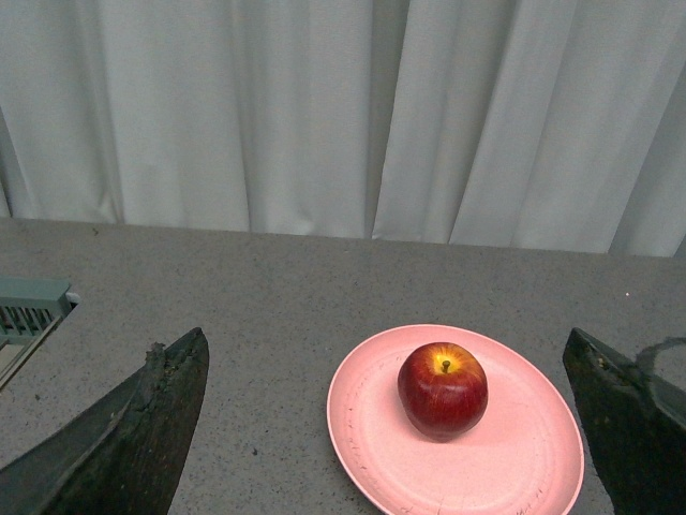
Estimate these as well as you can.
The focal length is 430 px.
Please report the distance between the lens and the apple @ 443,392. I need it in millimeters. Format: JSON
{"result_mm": 352}
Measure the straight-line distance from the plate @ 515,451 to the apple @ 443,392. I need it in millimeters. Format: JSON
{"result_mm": 100}
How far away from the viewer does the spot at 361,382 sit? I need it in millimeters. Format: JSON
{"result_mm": 431}
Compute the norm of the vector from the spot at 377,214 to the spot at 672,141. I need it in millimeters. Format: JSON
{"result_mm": 442}
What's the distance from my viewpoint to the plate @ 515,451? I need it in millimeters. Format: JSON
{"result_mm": 382}
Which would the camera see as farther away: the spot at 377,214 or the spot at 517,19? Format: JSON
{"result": "spot at 377,214"}
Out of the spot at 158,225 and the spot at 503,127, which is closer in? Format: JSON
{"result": "spot at 503,127"}
